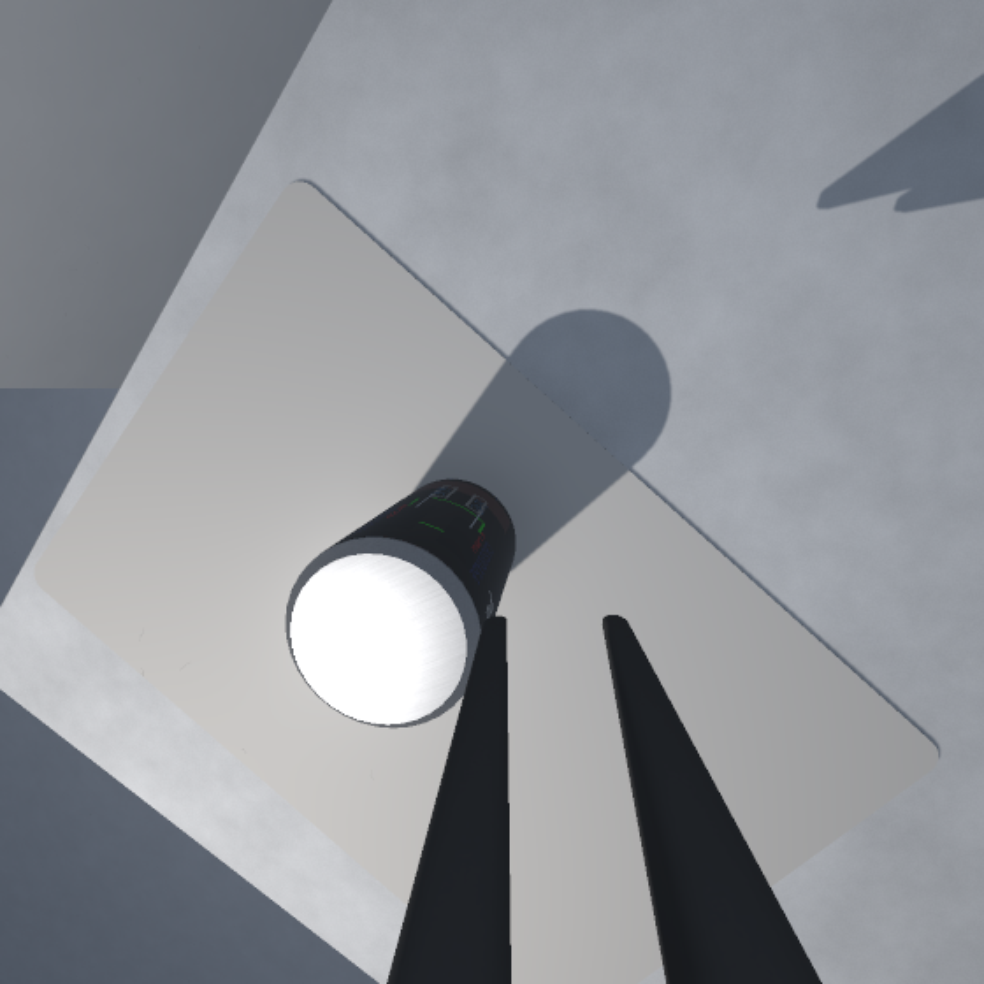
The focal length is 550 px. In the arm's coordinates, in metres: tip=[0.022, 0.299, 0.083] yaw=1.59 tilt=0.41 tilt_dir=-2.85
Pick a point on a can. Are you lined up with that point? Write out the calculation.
Can: at (403, 605)
Where the gripper would land: (563, 486)
Error right in the picture ≈ -0.048 m
Error up in the picture ≈ -0.016 m
Picture right, in the arm's axes = (cos(yaw), sin(yaw)) = (cos(1.59), sin(1.59)) = (-0.019, 1.000)
Picture up, in the arm's axes = (-sin(yaw), cos(yaw)) = (-1.000, -0.019)
Move = error right × picture right + error up × picture up = -0.048 × (-0.019, 1.000) + (-0.016) × (-1.000, -0.019) = (0.017, -0.048) m
New position = tip + move = (0.022, 0.299) + (0.017, -0.048) = (0.039, 0.251) m
Distance to move = √(0.017² + (-0.048)²) = 0.051 m
Lined up (within 0.02 m)? 0.051 ≥ 0.02, so no
